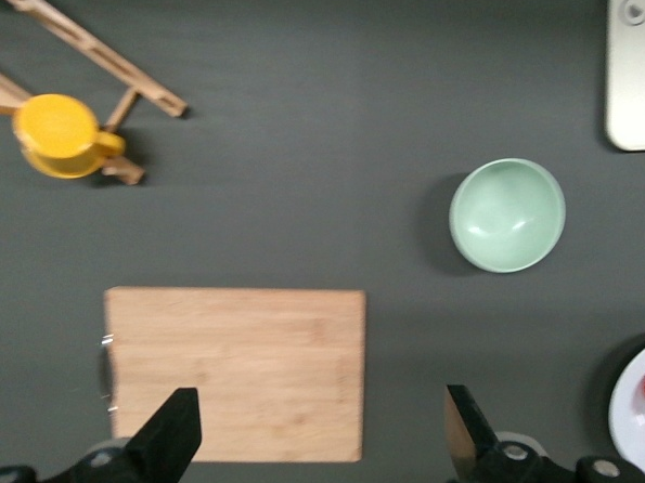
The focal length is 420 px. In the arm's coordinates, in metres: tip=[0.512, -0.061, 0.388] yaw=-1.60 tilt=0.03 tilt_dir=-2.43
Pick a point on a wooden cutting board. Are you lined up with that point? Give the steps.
Wooden cutting board: pixel (271, 357)
Going straight down, the gripper lands at: (337, 270)
Offset right in the image ~ -0.092 m
Offset up in the image ~ -0.114 m
Image right, in the arm's axes = (cos(yaw), sin(yaw)) = (cos(-1.60), sin(-1.60)) = (-0.029, -1.000)
Image up, in the arm's axes = (-sin(yaw), cos(yaw)) = (1.000, -0.029)
Move = offset right * image right + offset up * image up = -0.092 * (-0.029, -1.000) + (-0.114) * (1.000, -0.029) = (-0.111, 0.095) m
New position = tip + move = (0.512, -0.061) + (-0.111, 0.095) = (0.401, 0.034) m
Length of the move = sqrt((-0.111)**2 + 0.095**2) = 0.146 m
Lined up (within 0.02 m)? 0.146 >= 0.02, so no
